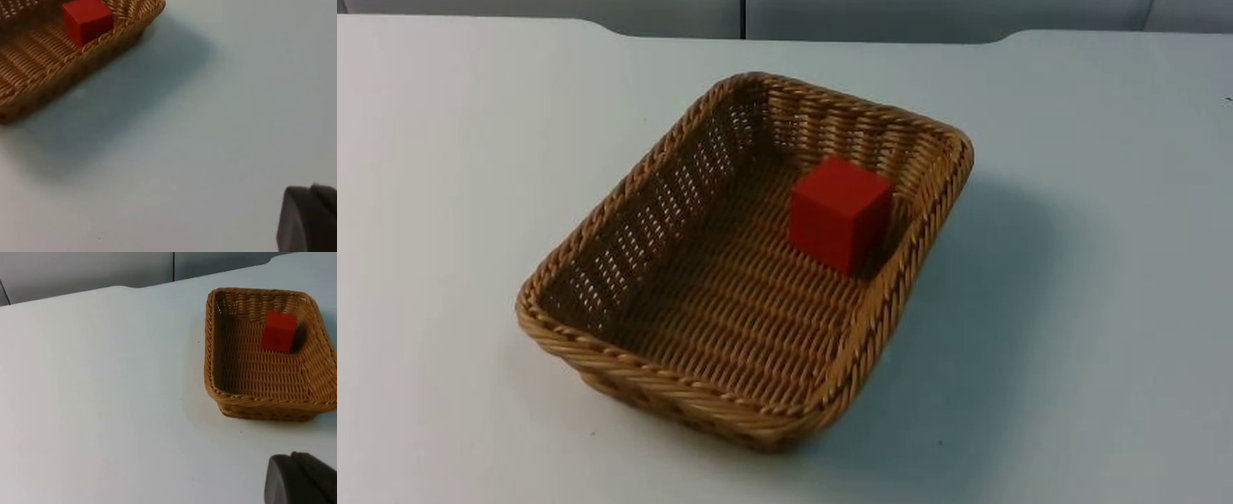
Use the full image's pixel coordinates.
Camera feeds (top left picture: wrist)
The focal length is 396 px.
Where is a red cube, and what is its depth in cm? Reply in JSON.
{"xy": [87, 19], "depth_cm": 50.9}
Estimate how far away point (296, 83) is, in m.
0.534
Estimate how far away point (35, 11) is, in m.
0.591
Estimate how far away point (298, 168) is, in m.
0.440
